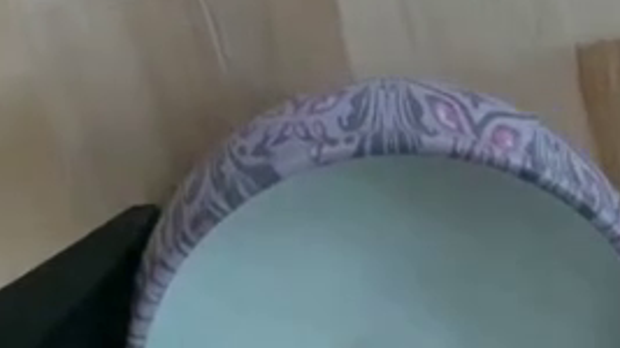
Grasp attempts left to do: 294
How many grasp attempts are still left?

There are 294 grasp attempts left.

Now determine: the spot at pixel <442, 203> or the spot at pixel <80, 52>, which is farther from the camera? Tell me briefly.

The spot at pixel <80, 52>.

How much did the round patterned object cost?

Can't tell from the photo.

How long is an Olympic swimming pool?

50 metres

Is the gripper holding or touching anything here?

The dark piece at the left, which may be a gripper finger, seems to be right against the patterned rim, but I can't tell if it's gripping it.

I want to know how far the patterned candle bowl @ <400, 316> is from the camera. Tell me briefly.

3.4 in or so.

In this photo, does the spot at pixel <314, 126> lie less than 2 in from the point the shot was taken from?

no

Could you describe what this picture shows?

A round, bowl-like object with a purple and grey patterned rim and a smooth pale green-blue inside sits on a light wooden surface, with a dark object at the left edge.

